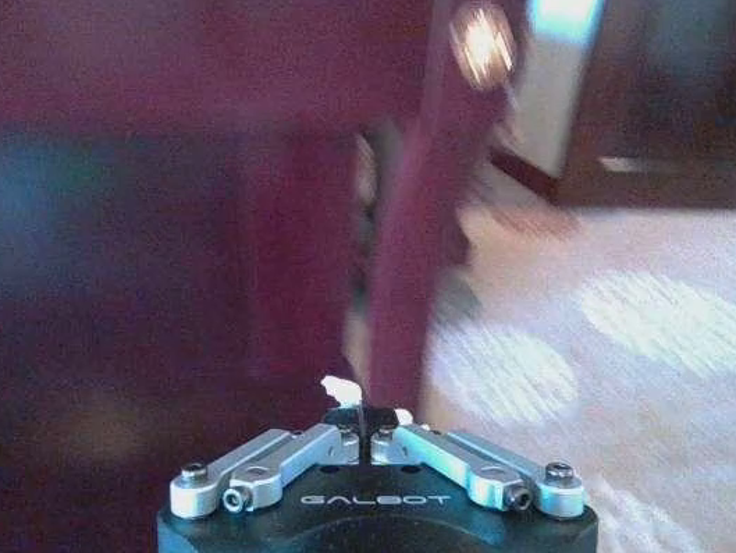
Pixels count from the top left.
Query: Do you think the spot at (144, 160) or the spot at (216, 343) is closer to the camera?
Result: spot at (144, 160)
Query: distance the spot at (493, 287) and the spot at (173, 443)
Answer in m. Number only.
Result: 0.953
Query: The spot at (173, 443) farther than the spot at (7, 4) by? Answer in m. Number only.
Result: 0.558
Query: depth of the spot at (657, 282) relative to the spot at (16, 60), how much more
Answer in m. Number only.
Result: 1.283
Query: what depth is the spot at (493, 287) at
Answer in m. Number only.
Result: 1.507
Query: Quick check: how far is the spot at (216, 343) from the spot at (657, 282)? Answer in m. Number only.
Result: 1.272
